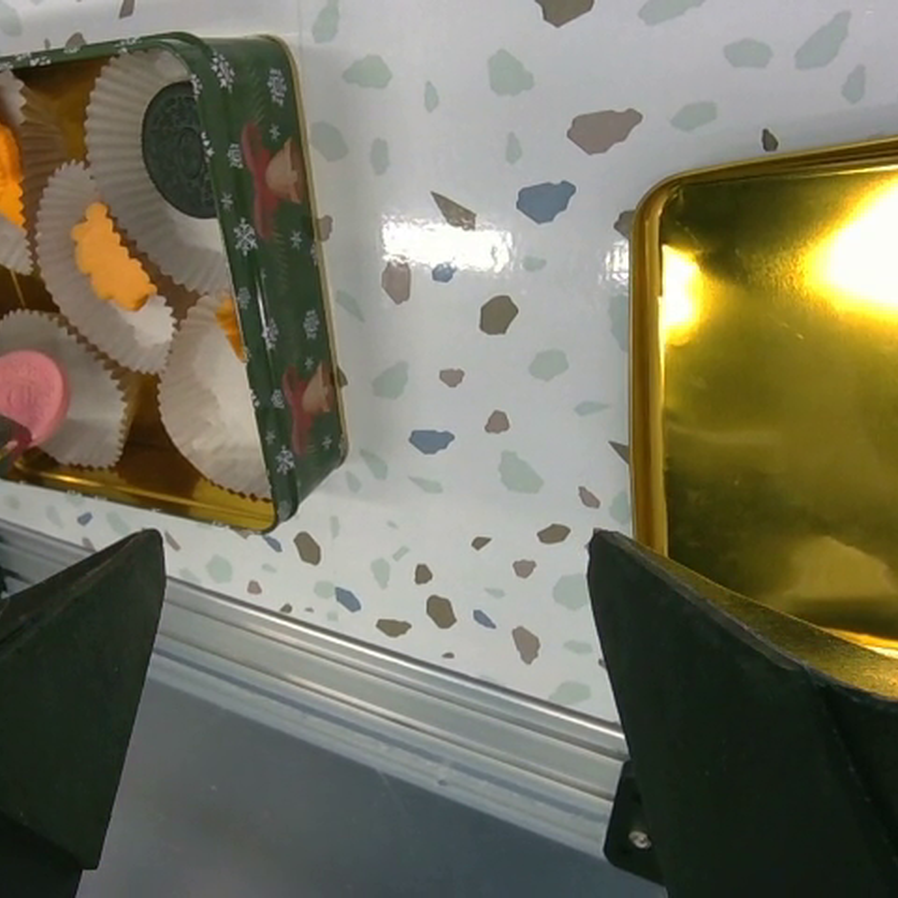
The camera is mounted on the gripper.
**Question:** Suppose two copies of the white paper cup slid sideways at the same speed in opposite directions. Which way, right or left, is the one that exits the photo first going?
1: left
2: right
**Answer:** 1: left

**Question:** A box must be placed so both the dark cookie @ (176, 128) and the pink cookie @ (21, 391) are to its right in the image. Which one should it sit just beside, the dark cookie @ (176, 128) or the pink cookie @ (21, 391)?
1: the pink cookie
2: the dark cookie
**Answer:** 1: the pink cookie

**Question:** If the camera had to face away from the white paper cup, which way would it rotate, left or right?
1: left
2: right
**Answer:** 2: right

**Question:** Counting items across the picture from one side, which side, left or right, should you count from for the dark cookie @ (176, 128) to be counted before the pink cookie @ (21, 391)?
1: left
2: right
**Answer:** 2: right

